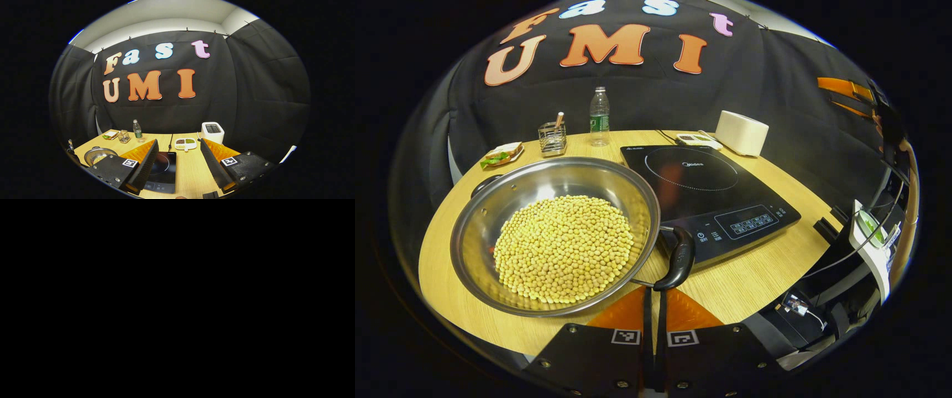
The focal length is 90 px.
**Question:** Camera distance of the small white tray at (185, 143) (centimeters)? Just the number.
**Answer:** 56.8

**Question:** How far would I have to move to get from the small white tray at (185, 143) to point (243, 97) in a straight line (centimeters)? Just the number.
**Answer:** 74.5

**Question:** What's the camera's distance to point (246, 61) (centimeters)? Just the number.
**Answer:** 59.1

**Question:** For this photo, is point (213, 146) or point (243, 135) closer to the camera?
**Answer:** point (213, 146)

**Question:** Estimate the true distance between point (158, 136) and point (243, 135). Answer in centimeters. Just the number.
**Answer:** 85.9

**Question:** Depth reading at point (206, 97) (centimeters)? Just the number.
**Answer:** 80.9

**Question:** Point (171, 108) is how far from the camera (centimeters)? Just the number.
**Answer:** 82.0

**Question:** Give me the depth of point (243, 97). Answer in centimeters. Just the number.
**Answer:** 72.5

